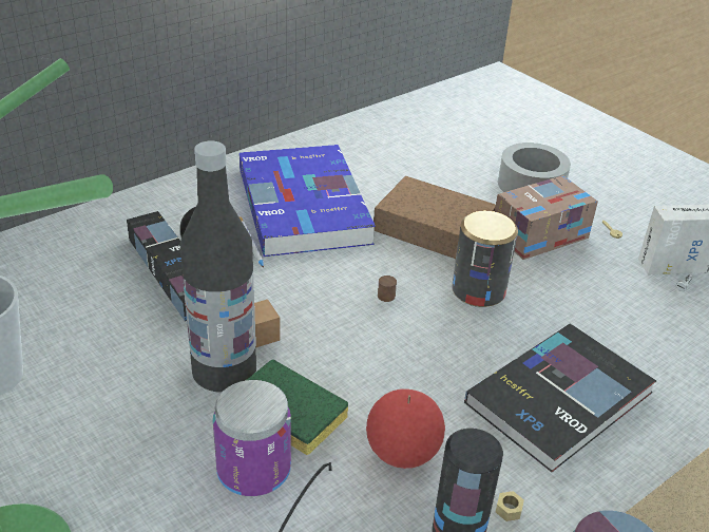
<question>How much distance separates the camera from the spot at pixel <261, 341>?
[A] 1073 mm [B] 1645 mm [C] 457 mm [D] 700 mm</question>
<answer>[A] 1073 mm</answer>
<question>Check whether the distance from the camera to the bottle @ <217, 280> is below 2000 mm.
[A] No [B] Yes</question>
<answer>[B] Yes</answer>
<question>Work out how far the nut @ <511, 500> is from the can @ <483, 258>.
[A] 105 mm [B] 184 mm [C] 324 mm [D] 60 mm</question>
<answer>[C] 324 mm</answer>
